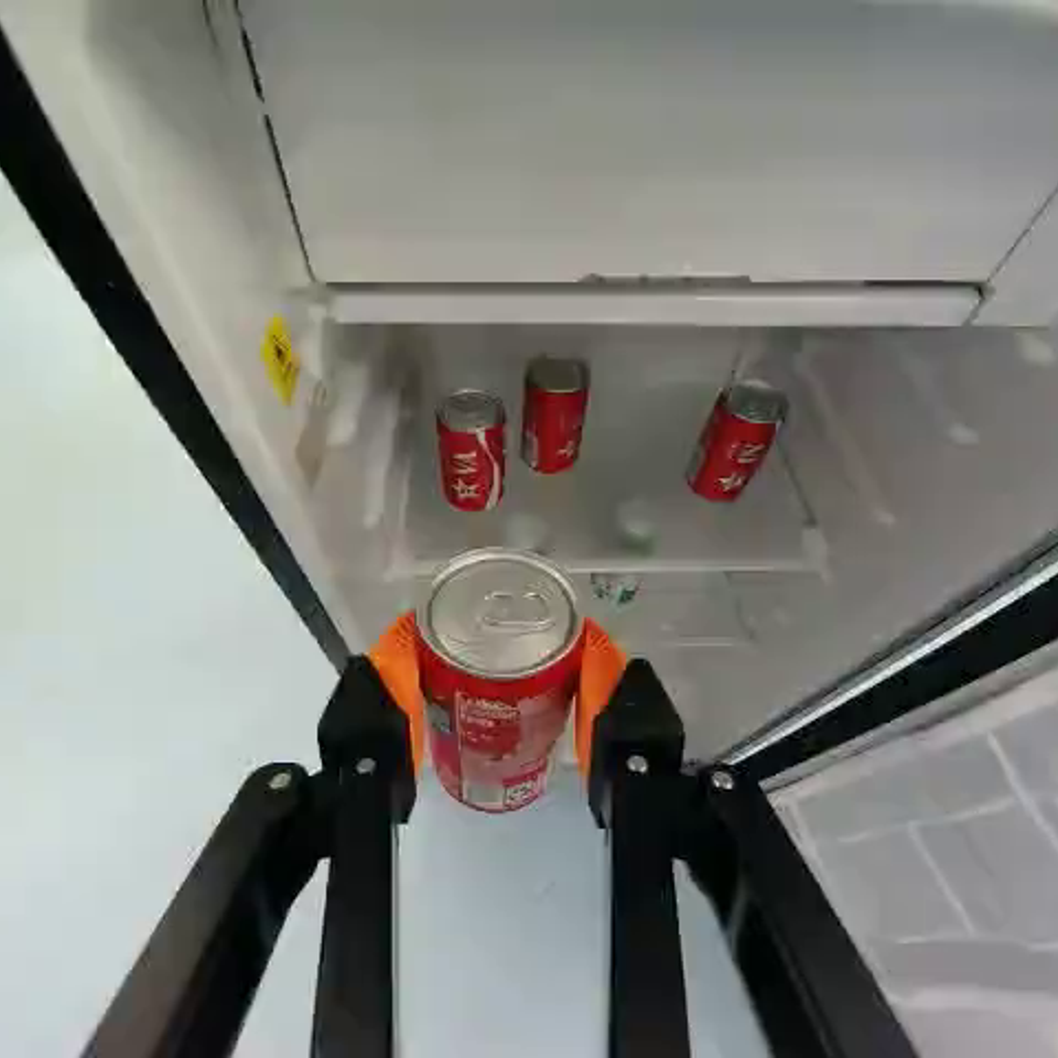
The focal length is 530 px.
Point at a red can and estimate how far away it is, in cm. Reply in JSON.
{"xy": [746, 417], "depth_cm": 42.4}
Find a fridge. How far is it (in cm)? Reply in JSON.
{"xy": [325, 214], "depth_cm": 21.4}
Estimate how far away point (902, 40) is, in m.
0.173
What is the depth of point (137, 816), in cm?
69.1
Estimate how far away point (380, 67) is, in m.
0.174
